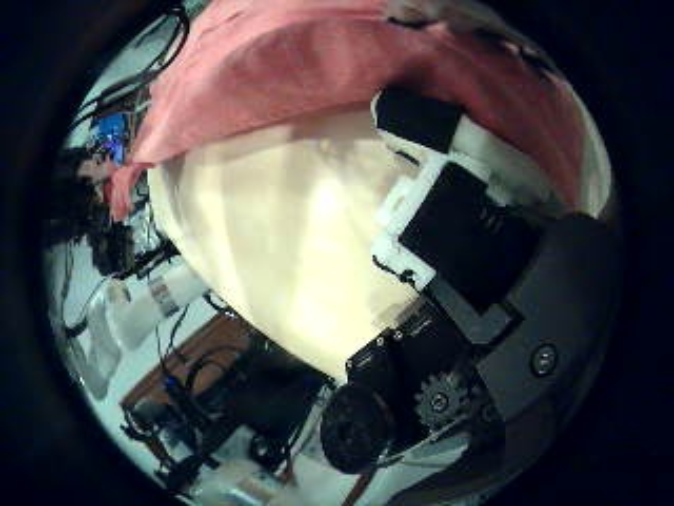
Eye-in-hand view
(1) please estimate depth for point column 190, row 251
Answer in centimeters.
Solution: about 24.6 centimeters
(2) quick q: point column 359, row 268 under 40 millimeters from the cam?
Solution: no
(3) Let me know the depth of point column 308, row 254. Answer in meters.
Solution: about 0.106 meters
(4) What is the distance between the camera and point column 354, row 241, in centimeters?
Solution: about 8.7 centimeters
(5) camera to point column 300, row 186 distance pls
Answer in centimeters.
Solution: about 8.7 centimeters
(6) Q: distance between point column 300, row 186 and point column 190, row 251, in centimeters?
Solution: about 30.6 centimeters
